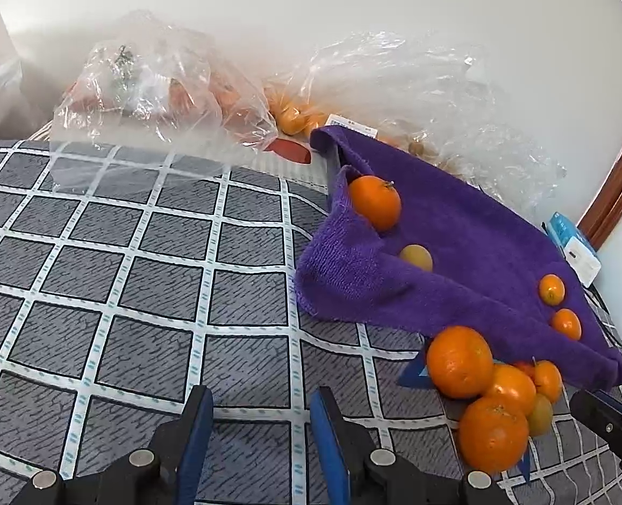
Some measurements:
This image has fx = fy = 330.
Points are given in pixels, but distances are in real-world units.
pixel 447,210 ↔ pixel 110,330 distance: 33 cm
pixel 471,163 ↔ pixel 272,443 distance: 42 cm
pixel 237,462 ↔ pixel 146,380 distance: 5 cm
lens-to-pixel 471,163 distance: 39 cm
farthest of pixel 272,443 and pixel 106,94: Pixel 106,94
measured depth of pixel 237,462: 10 cm
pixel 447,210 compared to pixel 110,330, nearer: Pixel 110,330
